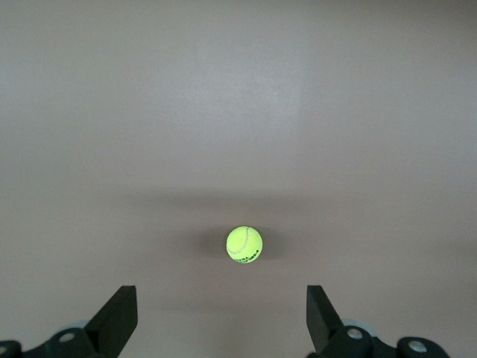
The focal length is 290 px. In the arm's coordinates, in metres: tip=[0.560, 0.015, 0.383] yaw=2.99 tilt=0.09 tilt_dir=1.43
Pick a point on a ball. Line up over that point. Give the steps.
Ball: pixel (244, 244)
Going straight down, the gripper lands at: (235, 177)
Error right in the image ≈ 0.015 m
Error up in the image ≈ -0.120 m
Image right, in the arm's axes = (cos(yaw), sin(yaw)) = (cos(2.99), sin(2.99)) = (-0.989, 0.151)
Image up, in the arm's axes = (-sin(yaw), cos(yaw)) = (-0.151, -0.989)
Move = error right · image right + error up · image up = 0.015 · (-0.989, 0.151) + (-0.120) · (-0.151, -0.989) = (0.003, 0.121) m
Target = tip + move = (0.560, 0.015) + (0.003, 0.121) = (0.563, 0.136) m
Length of the move = √(0.003² + 0.121²) = 0.121 m
Lined up before the move (within 0.02 m)? 0.121 ≥ 0.02, so no
